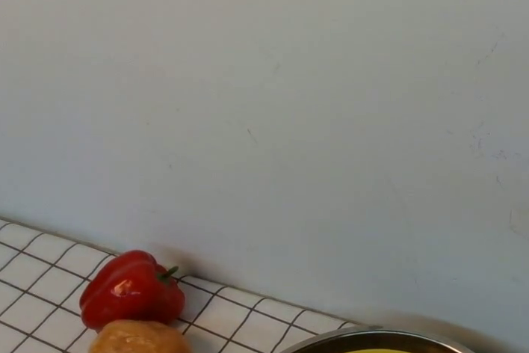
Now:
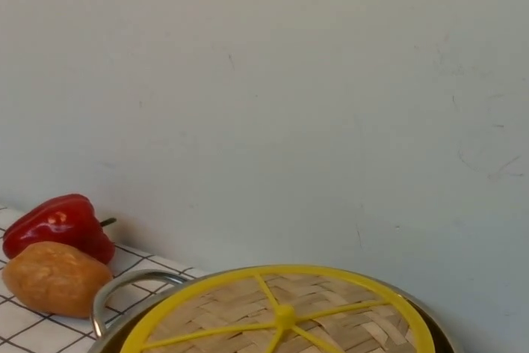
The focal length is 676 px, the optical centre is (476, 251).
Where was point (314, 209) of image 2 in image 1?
[366, 259]
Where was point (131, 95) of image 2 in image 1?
[159, 158]
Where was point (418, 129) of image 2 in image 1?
[461, 203]
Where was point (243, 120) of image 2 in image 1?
[276, 185]
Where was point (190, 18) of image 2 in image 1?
[195, 94]
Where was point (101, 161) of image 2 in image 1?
[148, 210]
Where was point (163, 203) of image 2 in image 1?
[218, 246]
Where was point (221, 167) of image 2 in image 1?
[265, 221]
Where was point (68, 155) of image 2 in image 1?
[115, 203]
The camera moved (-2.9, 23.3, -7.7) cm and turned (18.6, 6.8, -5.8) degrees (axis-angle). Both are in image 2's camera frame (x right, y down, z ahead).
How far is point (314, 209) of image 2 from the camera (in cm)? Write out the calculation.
In image 1: (366, 259)
Lens distortion: small
Corrected for the turn = (366, 259) rotated by (-18.6, -6.8, 5.8) degrees = (260, 474)
Disparity in y = 474 - 209 = 265 px
Pixels from centre = 474 - 251 = 223 px
Depth = (focal length × move down - pixels from centre × move ahead) / disparity = (676 × 23.3 - 223 × (-7.7)) / 265 = (15750.8 - (-1717.1)) / 265 = 17467.9 / 265 = 65.9 cm
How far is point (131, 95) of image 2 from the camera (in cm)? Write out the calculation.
In image 1: (159, 158)
Lens distortion: small
Corrected for the turn = (159, 158) rotated by (-18.6, -6.8, 5.8) degrees = (55, 342)
Disparity in y = 342 - 95 = 247 px
Pixels from centre = 342 - 251 = 91 px
Depth = (focal length × move down - pixels from centre × move ahead) / disparity = (676 × 23.3 - 91 × (-7.7)) / 247 = (15750.8 - (-700.7)) / 247 = 16451.5 / 247 = 66.6 cm
